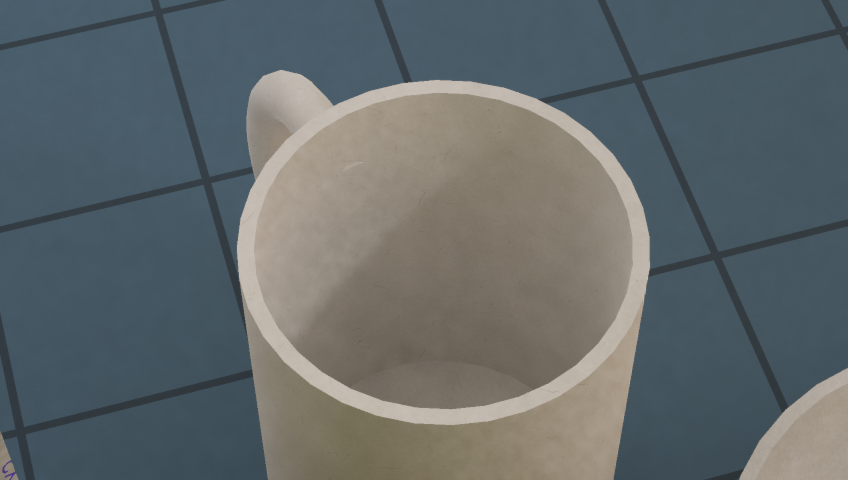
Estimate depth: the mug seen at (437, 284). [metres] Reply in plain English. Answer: The depth is 0.430 m.
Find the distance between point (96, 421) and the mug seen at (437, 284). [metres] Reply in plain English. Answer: Approximately 0.086 m.
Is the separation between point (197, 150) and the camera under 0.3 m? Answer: No
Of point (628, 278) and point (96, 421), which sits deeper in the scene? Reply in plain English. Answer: The more distant is point (96, 421).
